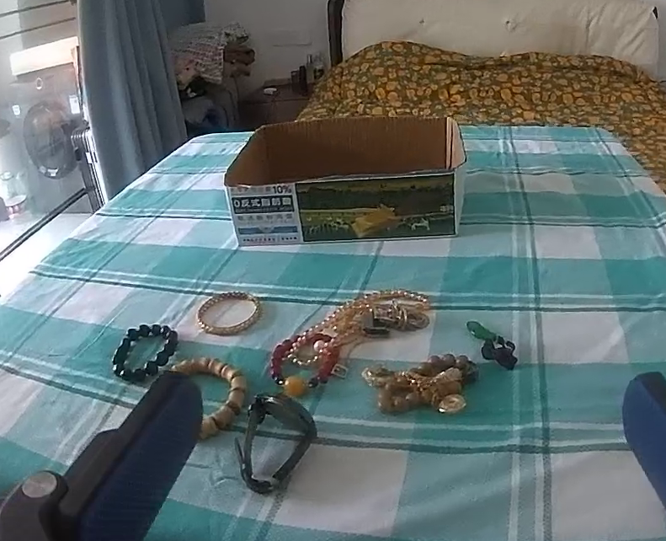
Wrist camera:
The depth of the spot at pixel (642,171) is 27.7 inches.
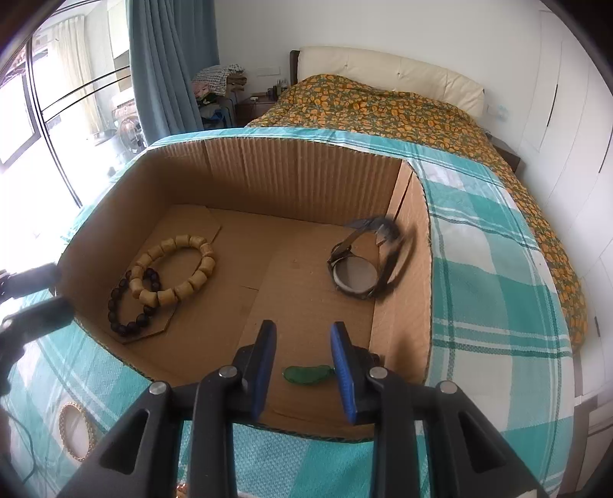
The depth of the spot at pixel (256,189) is 9.3 inches.
